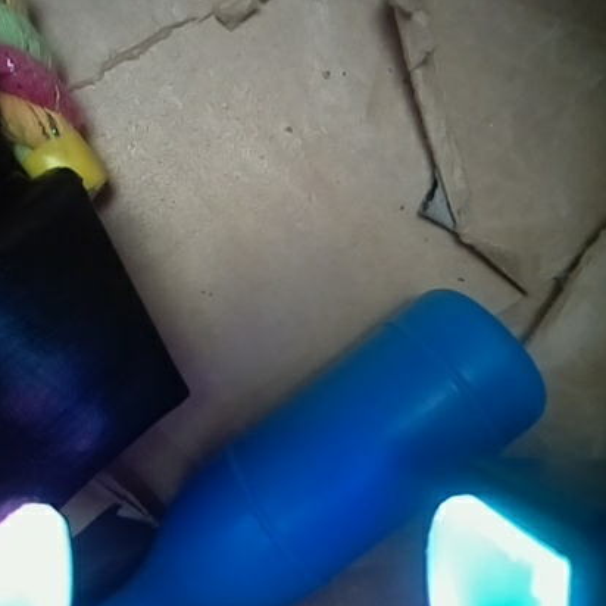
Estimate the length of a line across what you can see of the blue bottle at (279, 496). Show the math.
True size ~ 3.1 cm
Opposite edges: (235, 439), (337, 571)
Size in pixels = sqrt((337 - 235)**2 + (571 - 439)**2) = 167 px
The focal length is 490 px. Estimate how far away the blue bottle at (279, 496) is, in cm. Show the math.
Distance from the camera = focal length * true size / size in pixels = 490 * 3.1 / 167 = 9.1 cm
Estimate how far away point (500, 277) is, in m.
0.108
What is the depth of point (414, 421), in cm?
8.4
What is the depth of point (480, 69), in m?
0.099
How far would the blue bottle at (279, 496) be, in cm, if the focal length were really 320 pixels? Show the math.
Distance from the camera = focal length * true size / size in pixels = 320 * 3.1 / 167 = 5.9 cm
